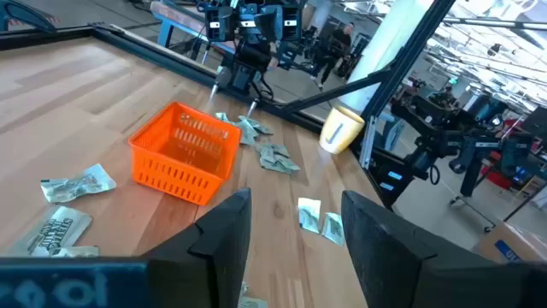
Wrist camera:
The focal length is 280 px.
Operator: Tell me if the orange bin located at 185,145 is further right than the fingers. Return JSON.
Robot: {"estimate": false}
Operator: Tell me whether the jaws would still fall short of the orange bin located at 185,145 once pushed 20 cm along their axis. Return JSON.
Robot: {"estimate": true}
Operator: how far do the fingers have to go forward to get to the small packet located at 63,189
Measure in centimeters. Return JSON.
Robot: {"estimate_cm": 14.7}
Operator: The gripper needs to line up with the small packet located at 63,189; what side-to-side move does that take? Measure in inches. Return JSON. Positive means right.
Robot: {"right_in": -8.7}
